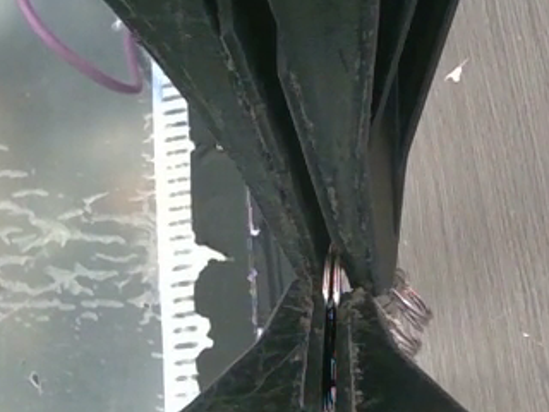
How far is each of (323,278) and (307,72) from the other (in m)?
0.046

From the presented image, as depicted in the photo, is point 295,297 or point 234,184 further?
point 234,184

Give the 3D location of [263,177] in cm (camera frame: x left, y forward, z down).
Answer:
(0.2, 12.9, -0.5)

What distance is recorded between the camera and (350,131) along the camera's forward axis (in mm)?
113

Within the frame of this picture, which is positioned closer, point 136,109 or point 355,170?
point 355,170

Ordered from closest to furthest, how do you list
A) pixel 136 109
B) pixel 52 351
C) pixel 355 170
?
pixel 355 170 < pixel 52 351 < pixel 136 109

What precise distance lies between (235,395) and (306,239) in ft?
0.164

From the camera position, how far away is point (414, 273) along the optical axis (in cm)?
49.6

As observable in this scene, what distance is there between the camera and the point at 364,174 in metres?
0.120

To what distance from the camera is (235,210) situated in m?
0.536

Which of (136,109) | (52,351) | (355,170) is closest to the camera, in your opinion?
(355,170)

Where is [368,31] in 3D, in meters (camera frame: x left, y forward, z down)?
(-0.013, 0.101, -0.024)

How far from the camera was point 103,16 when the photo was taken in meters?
0.608

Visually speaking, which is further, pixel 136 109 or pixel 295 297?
pixel 136 109

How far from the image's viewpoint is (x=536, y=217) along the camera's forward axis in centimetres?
48.6

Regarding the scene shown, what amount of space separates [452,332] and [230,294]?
153 mm

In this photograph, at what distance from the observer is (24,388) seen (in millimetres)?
537

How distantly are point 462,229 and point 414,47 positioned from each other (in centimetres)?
36.6

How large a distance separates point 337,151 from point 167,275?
0.431 meters

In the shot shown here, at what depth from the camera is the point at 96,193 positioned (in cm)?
56.5

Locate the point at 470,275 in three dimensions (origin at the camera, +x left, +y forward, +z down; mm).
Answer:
(-132, 486, 47)

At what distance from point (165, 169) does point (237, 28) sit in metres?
0.455

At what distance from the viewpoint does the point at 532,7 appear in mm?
527
